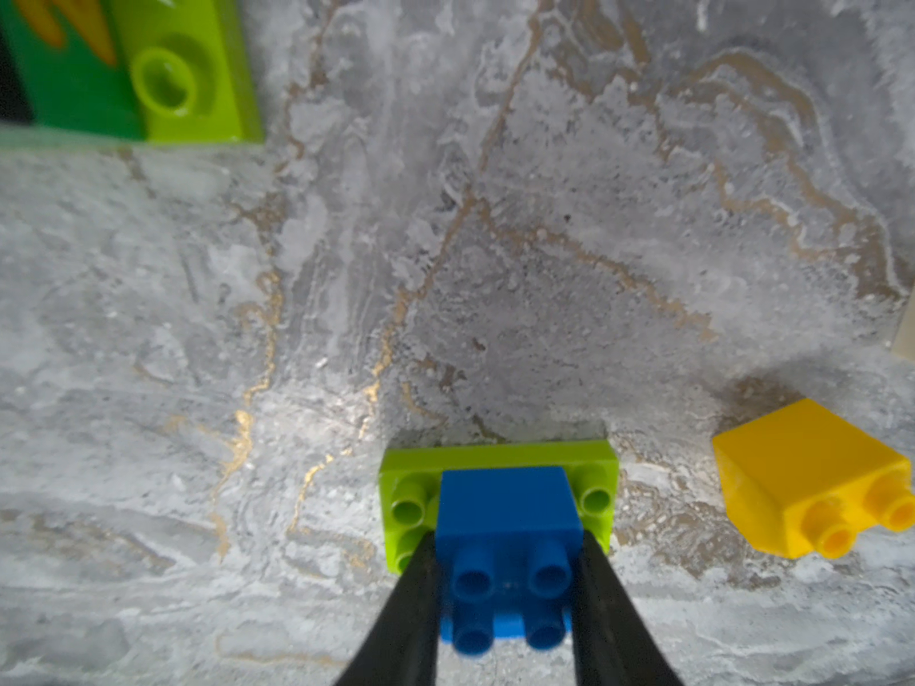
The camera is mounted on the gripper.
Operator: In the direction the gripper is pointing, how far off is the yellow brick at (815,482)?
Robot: 0.007 meters
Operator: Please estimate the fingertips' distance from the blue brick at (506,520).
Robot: 0.019 meters
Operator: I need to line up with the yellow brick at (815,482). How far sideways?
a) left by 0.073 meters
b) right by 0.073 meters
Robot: b
